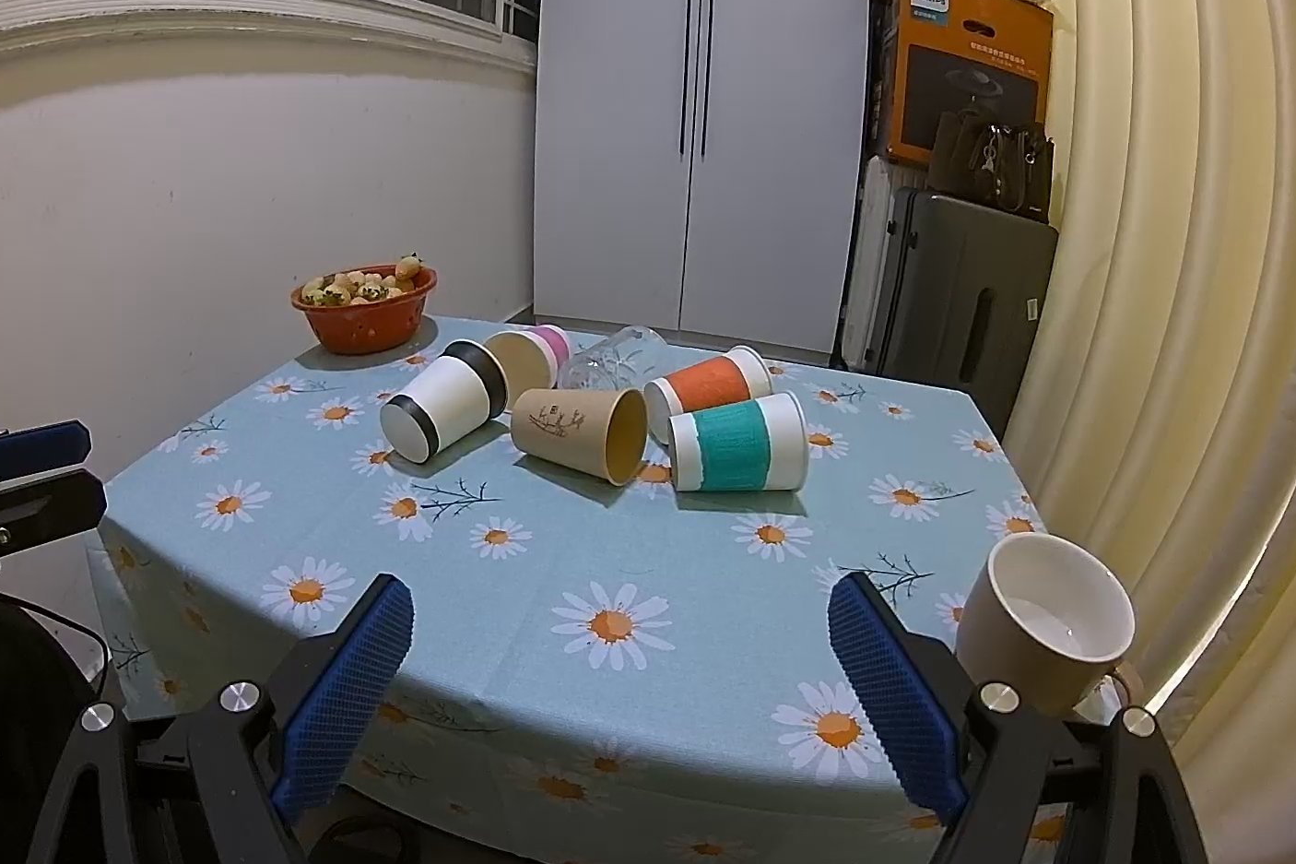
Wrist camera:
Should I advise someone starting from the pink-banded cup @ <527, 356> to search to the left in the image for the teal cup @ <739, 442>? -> no
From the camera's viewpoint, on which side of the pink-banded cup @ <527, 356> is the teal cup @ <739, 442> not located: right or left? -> left
